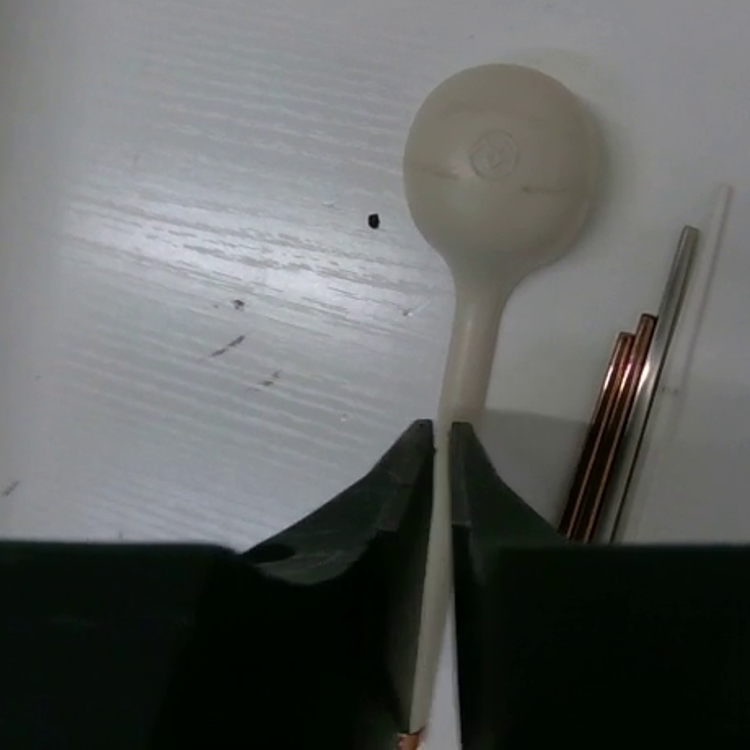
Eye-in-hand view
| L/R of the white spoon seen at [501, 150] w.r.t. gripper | Right |
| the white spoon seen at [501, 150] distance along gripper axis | 1.6 in |
